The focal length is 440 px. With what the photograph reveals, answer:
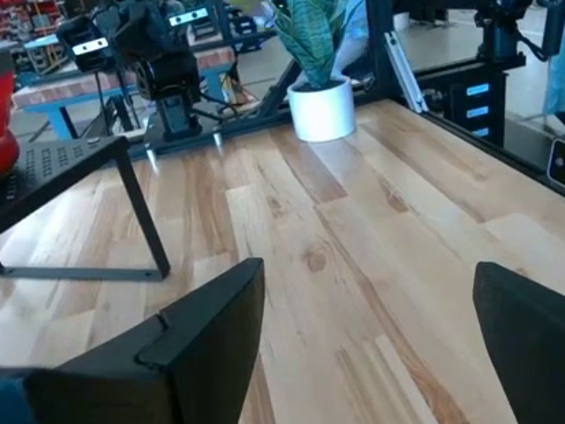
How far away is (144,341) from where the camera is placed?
6.9 centimetres

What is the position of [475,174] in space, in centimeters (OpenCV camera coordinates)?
(21.8, -4.3, 47.8)

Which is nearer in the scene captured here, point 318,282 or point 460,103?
point 318,282

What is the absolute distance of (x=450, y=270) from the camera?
0.350 m

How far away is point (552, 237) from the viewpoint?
354 mm

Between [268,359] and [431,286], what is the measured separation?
0.446 feet

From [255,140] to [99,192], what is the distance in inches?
9.49

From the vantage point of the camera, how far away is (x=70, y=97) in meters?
1.710

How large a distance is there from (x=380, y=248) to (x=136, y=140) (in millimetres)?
551

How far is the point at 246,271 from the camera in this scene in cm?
10.0

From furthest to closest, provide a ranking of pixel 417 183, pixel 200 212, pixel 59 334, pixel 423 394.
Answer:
pixel 200 212 → pixel 417 183 → pixel 59 334 → pixel 423 394

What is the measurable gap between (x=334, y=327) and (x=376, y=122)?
446mm

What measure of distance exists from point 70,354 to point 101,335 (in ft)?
0.083

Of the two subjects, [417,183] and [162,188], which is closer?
[417,183]

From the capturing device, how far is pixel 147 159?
29.23 inches

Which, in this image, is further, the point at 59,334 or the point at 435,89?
the point at 435,89

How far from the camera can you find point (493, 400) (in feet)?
0.797

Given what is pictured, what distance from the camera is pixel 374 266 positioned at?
0.376 metres

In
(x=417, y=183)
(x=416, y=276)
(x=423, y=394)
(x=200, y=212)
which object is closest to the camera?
(x=423, y=394)

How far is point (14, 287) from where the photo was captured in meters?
0.473

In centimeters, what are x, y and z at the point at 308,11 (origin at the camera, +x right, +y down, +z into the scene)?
(3.5, -26.0, 57.2)

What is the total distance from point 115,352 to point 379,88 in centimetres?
77.6

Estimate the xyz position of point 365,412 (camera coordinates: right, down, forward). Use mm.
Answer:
(50, 119, 258)
